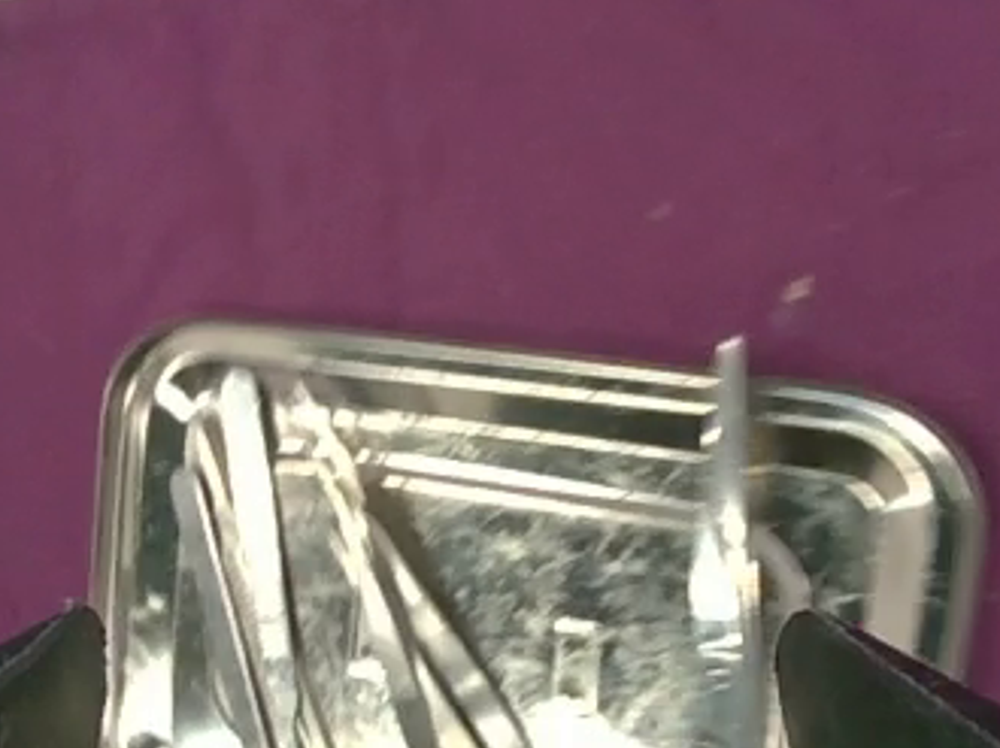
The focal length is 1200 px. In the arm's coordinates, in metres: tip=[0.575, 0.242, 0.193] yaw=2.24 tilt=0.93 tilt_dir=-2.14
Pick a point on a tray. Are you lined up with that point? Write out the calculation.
Tray: pixel (522, 377)
Where the gripper would land if it went straight down: (709, 555)
Error right in the image: about -0.049 m
Error up in the image: about 0.046 m
Image right, in the arm's axes = (cos(yaw), sin(yaw)) = (cos(2.24), sin(2.24)) = (-0.620, 0.784)
Image up, in the arm's axes = (-sin(yaw), cos(yaw)) = (-0.784, -0.620)
Move = error right * image right + error up * image up = -0.049 * (-0.620, 0.784) + 0.046 * (-0.784, -0.620) = (-0.006, -0.067) m
New position = tip + move = (0.575, 0.242) + (-0.006, -0.067) = (0.569, 0.175) m
Length of the move = sqrt((-0.006)^2 + (-0.067)^2) = 0.067 m
Lined up (within 0.02 m)? 0.067 >= 0.02, so no
